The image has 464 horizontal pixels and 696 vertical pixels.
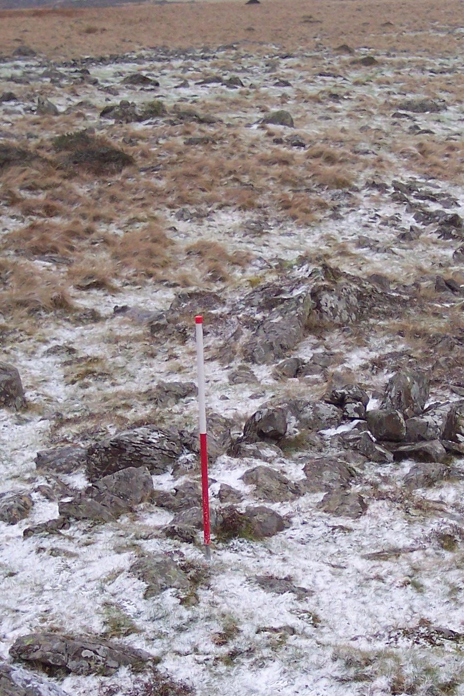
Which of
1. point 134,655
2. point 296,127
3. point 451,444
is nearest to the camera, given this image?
point 134,655

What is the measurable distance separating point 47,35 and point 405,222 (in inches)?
1325

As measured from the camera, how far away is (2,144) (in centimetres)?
1985

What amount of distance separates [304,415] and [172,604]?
3.38 meters

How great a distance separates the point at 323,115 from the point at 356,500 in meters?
19.6

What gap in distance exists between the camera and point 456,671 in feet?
18.6

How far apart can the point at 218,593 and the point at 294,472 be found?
81.0 inches

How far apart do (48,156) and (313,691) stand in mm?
16786

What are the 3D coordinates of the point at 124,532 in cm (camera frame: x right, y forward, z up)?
(-101, 743, -174)

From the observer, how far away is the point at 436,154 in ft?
69.6

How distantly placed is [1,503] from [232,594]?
2670 mm

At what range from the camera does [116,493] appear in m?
7.98

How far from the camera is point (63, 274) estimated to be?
45.6 ft

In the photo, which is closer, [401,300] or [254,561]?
[254,561]

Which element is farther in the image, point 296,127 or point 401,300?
point 296,127

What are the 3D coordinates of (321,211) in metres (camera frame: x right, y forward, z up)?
(1.92, 16.94, 2.89)

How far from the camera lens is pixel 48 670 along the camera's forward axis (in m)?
5.79

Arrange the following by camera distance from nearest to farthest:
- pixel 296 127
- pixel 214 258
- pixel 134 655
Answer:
pixel 134 655, pixel 214 258, pixel 296 127

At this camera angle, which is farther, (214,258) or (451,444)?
(214,258)

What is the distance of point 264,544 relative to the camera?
7.25 metres

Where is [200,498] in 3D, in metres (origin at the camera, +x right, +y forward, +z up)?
(-0.31, 7.87, -1.52)

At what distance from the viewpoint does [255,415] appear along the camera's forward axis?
9.04m

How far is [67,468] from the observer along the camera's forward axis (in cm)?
857
